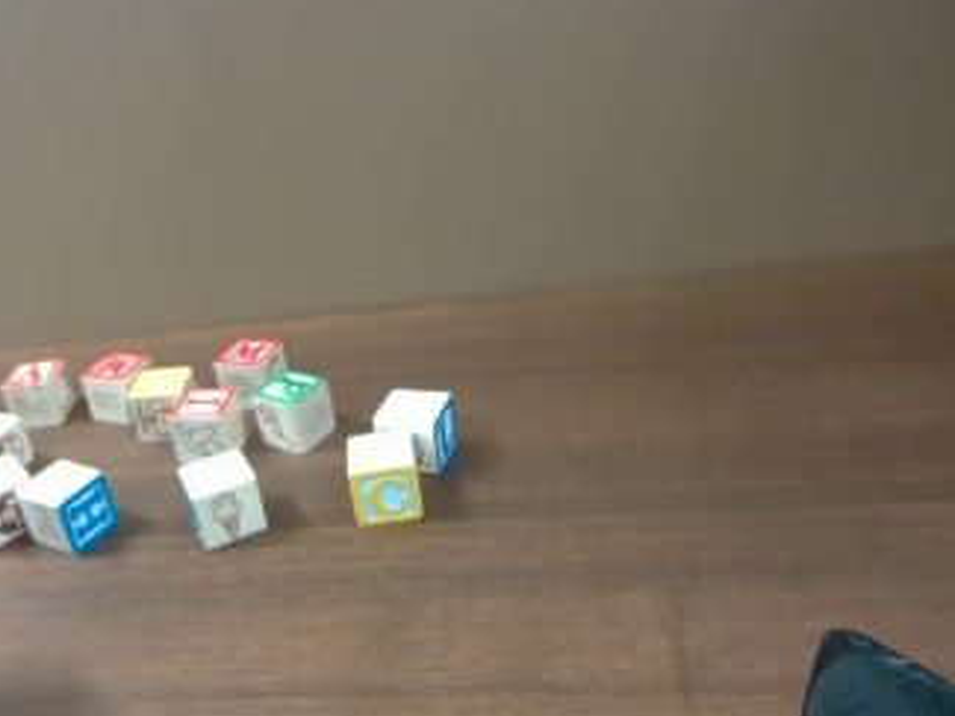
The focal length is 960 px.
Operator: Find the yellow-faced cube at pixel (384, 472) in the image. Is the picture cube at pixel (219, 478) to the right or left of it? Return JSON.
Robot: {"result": "left"}
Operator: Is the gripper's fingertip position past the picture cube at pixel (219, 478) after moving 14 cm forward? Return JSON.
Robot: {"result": false}
